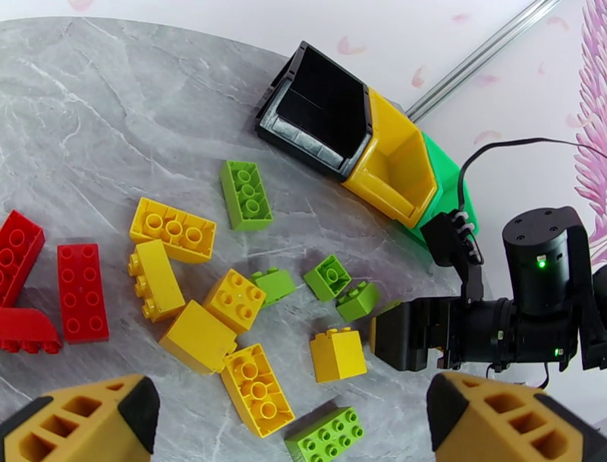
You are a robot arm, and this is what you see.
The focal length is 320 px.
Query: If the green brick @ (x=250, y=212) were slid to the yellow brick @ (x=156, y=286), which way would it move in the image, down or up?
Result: down
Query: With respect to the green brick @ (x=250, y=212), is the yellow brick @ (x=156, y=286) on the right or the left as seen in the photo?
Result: left
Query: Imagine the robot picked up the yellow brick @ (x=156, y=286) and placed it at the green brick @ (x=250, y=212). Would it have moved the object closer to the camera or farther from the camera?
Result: farther
